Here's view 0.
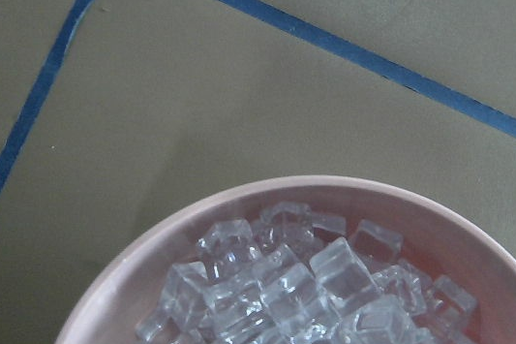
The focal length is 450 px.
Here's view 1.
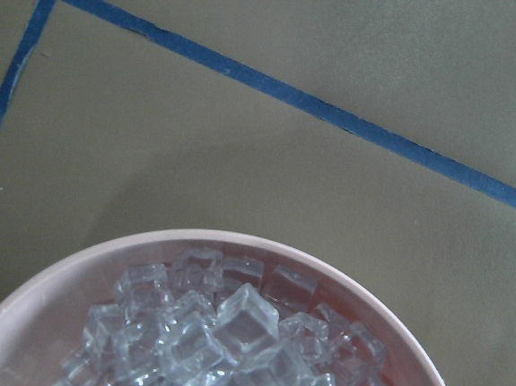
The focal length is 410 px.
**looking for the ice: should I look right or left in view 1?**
left

